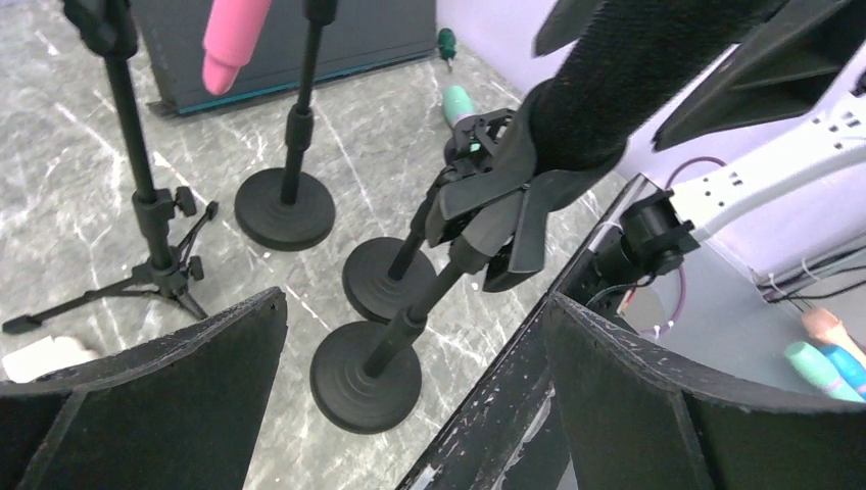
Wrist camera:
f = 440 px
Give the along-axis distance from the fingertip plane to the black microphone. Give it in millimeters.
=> 45 millimetres.
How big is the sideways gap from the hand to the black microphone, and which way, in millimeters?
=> 69 millimetres right.
